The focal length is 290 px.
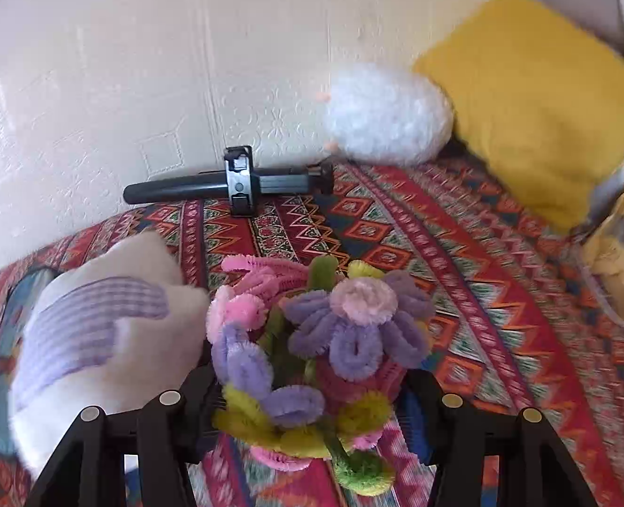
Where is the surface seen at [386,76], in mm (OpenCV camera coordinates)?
(101, -241, 332)

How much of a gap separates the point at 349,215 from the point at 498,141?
270 millimetres

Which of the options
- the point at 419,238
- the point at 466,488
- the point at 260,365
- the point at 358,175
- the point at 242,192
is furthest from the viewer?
the point at 358,175

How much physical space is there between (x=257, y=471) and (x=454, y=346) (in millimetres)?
158

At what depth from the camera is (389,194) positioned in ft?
1.087

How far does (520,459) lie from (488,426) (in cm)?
1.6

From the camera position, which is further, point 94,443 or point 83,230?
point 83,230

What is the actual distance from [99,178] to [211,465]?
41.1cm

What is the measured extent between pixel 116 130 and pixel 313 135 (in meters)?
0.294

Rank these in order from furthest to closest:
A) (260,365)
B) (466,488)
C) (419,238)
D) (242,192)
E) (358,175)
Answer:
(358,175) → (242,192) → (419,238) → (260,365) → (466,488)

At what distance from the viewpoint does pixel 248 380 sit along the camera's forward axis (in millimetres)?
74

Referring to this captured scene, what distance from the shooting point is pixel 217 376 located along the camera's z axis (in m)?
0.085

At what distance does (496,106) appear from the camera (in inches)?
12.61

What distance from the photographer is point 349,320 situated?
3.04 inches

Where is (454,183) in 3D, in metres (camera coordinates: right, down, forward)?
(0.191, -0.096, 0.348)

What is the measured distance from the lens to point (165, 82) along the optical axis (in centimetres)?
29.6

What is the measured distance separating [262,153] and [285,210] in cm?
14.0

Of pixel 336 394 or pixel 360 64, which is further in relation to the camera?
pixel 360 64

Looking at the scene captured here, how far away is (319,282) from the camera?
0.100 meters

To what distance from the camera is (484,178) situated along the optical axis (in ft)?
1.186

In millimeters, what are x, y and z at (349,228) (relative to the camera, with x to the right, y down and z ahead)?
(38, -26, 292)

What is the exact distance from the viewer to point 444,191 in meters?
0.331

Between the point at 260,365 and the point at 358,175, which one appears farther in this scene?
the point at 358,175
